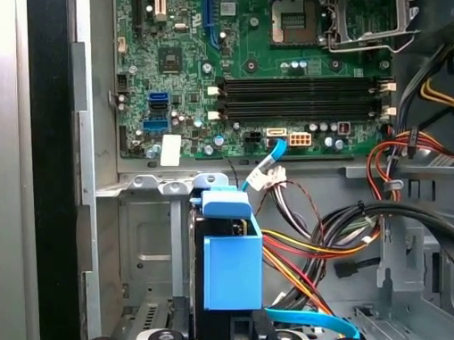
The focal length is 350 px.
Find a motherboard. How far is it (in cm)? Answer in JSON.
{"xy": [244, 53], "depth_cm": 31.1}
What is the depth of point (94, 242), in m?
0.17
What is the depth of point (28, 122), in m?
0.33
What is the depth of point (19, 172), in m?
0.34
